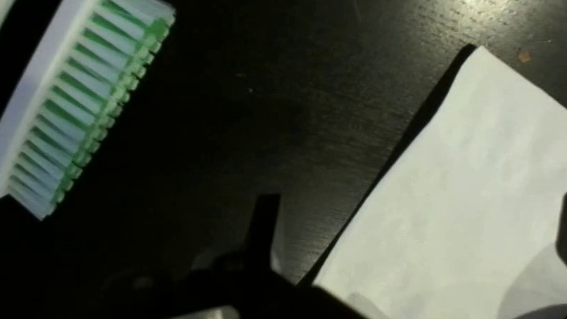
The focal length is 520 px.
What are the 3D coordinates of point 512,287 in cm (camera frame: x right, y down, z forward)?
(13.7, 7.6, 30.0)

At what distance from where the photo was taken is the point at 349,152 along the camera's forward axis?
25.8 centimetres

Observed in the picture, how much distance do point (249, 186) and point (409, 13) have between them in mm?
113

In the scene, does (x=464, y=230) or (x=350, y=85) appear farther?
(x=464, y=230)

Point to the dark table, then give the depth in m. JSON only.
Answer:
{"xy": [267, 33], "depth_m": 0.233}

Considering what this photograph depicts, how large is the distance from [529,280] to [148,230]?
220 millimetres

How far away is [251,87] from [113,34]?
0.07 m

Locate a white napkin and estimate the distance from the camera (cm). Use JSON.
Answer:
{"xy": [471, 187], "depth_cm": 27.2}

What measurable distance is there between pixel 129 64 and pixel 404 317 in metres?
0.20

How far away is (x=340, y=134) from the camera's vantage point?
0.25 m

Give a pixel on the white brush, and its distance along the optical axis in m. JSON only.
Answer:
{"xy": [77, 97], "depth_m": 0.195}

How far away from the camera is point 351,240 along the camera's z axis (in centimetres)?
27.5

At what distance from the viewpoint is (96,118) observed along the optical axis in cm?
20.2

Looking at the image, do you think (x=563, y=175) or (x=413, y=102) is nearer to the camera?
(x=413, y=102)

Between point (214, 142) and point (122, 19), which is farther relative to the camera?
point (214, 142)

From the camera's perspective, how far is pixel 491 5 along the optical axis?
240 mm

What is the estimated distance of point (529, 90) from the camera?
0.26 meters

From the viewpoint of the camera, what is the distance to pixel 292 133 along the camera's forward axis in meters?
0.25

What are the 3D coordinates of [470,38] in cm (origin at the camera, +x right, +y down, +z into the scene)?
(9.2, -5.9, 24.4)

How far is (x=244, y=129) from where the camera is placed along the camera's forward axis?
24.7cm
